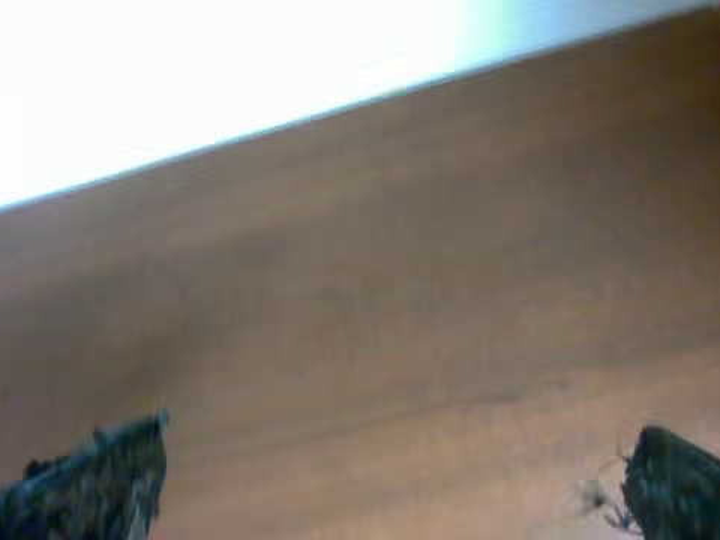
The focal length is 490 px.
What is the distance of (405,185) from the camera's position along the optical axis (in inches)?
24.04

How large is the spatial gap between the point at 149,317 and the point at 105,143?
21.6cm

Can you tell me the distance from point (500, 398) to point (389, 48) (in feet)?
1.33

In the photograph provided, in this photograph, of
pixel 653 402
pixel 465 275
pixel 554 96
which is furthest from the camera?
pixel 554 96

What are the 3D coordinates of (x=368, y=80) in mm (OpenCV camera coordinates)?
(11, -230, 591)

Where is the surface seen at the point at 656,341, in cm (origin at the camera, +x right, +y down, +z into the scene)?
(28.8, 6.9, 44.7)

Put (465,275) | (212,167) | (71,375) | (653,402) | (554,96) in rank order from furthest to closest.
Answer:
(212,167)
(554,96)
(71,375)
(465,275)
(653,402)

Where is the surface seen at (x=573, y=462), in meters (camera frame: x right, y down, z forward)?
(0.188, 0.169, 0.411)

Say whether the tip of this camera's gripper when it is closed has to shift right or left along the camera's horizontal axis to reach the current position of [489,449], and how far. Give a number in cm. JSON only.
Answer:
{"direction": "right", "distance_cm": 11.0}

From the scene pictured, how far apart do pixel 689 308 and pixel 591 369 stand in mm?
122

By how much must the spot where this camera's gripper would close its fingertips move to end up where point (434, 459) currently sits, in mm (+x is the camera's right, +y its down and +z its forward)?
(60, 138, 343)

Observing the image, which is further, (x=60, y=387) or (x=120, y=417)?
(x=60, y=387)

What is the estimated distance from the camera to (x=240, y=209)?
64.7cm

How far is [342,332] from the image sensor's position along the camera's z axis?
52.4cm

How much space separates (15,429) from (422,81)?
603 millimetres

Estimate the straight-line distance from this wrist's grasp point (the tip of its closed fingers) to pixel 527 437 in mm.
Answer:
383

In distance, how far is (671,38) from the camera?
645 mm

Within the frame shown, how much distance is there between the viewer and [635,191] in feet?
1.76

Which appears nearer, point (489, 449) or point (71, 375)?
point (489, 449)

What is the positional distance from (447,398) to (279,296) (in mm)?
223

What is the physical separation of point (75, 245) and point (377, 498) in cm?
51.5

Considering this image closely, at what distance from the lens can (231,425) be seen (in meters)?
0.50

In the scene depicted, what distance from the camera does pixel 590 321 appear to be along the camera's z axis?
47.1cm

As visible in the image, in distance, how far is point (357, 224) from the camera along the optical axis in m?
0.59

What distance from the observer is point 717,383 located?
0.42 meters

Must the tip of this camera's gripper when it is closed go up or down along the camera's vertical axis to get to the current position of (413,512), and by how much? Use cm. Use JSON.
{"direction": "down", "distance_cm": 17.6}

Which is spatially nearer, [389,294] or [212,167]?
[389,294]
